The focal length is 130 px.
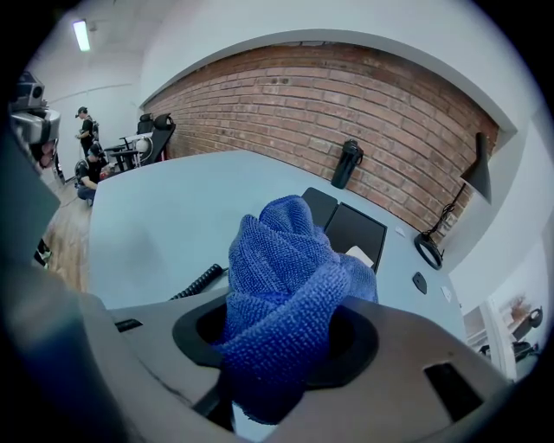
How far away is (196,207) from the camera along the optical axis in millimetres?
252

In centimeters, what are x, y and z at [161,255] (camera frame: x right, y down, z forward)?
(-17.3, 5.2, 15.4)

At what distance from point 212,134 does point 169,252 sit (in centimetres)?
115.1

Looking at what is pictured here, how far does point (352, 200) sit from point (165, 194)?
24.62 inches

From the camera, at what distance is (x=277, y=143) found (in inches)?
26.76

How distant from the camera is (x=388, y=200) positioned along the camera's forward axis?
49.4 centimetres

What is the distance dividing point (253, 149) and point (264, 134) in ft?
0.415

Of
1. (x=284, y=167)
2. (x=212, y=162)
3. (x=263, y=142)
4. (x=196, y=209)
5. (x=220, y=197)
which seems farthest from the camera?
(x=263, y=142)

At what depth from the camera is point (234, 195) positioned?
0.318m

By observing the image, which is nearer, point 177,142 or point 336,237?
point 336,237

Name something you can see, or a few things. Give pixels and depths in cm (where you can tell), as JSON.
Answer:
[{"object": "cloth", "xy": [281, 277], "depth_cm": 7.1}, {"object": "cord", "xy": [197, 282]}]

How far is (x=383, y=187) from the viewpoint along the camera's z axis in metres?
0.487

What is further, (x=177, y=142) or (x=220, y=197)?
(x=177, y=142)

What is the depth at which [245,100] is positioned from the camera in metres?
0.649

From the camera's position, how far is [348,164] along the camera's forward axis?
0.482 m

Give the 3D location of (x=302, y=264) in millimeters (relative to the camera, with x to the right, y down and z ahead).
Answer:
(15, 26, 73)

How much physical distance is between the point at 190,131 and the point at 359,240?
1.692 meters

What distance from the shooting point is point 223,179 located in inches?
14.98
